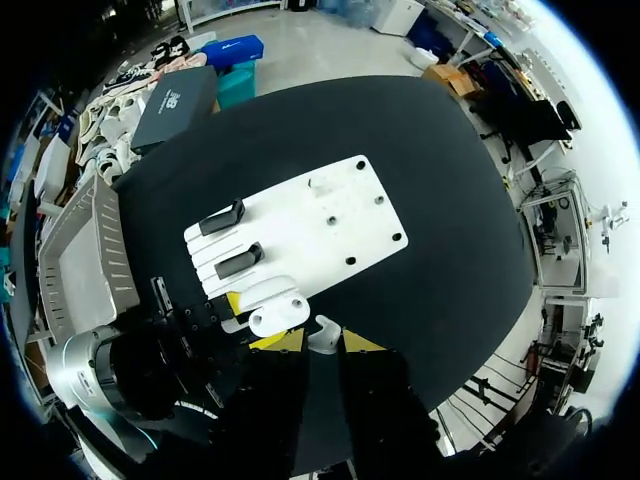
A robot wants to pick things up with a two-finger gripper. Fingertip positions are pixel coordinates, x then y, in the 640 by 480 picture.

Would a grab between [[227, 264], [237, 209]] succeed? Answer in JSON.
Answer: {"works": false, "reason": "finger_hits_object"}

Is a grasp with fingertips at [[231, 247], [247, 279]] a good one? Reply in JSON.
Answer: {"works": true}

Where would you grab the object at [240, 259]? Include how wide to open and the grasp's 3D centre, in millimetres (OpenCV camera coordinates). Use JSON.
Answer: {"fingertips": [[236, 247], [249, 276]], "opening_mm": 42, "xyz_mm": [-105, 14, 258]}

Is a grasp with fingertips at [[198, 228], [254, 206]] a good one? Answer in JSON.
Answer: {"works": true}

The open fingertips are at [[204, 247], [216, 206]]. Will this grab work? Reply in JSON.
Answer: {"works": true}

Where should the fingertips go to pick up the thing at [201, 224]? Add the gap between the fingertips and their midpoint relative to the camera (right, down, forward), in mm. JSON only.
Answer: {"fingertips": [[221, 208], [231, 235]], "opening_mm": 42, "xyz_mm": [-130, -39, 258]}

